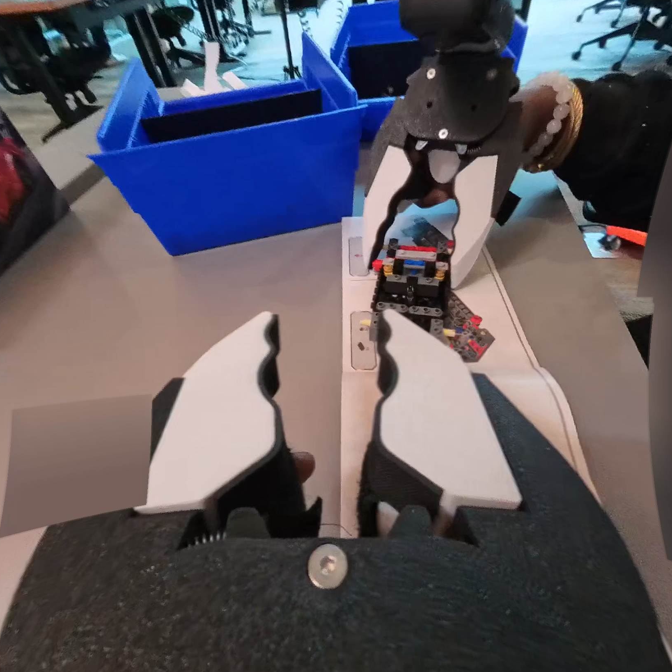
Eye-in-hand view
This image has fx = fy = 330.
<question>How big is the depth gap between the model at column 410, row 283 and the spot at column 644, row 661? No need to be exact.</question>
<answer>21 centimetres.</answer>
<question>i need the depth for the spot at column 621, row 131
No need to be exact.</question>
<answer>27 centimetres.</answer>
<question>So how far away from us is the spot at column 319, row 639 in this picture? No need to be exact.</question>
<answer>4 centimetres.</answer>
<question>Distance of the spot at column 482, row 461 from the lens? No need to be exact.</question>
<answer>7 centimetres.</answer>
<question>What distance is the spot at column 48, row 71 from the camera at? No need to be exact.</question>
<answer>194 centimetres.</answer>
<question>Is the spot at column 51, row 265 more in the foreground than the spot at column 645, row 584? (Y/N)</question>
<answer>N.</answer>
